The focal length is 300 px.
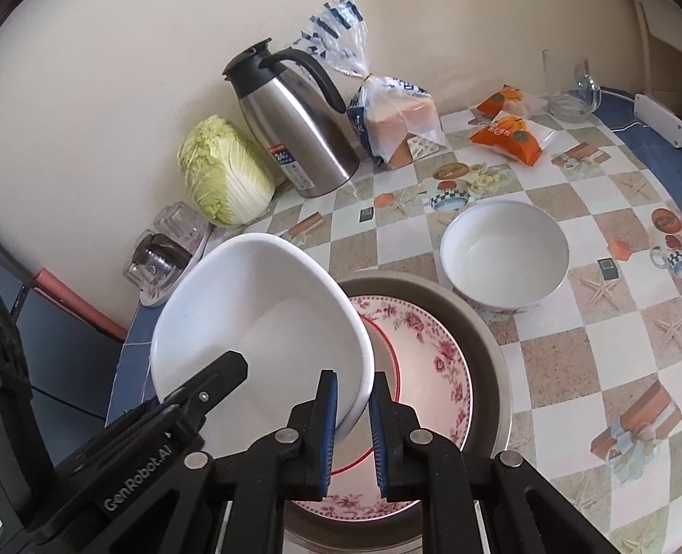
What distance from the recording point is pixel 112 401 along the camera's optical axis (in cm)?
49.7

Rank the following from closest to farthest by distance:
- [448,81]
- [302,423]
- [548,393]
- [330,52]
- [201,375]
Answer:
1. [302,423]
2. [201,375]
3. [548,393]
4. [330,52]
5. [448,81]

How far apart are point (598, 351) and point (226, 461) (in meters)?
0.277

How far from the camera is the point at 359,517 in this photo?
0.149 m

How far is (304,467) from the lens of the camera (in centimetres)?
6.6

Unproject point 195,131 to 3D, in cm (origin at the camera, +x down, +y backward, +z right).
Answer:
(-25.3, -41.9, -24.6)

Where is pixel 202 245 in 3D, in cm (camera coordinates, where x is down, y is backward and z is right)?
(-7.3, -59.8, -30.4)

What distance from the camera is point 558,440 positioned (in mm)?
157

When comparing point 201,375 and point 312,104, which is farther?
point 312,104

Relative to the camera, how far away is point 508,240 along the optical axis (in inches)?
9.78

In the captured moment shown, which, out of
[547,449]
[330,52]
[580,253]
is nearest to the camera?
[547,449]

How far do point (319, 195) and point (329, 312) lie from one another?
1.293 ft

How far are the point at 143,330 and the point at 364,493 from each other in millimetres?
625

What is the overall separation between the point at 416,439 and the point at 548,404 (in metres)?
0.190

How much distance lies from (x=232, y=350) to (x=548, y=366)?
0.246 m

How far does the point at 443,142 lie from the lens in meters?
0.400

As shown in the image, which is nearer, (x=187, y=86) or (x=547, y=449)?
(x=547, y=449)

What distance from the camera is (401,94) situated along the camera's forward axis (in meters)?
0.355

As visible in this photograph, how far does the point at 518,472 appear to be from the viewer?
5.2 centimetres

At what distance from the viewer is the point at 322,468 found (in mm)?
65

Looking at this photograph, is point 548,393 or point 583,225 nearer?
point 548,393

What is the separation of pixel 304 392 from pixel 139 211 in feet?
2.728

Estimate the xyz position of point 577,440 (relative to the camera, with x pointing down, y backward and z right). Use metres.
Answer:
(0.123, -0.148, 0.186)
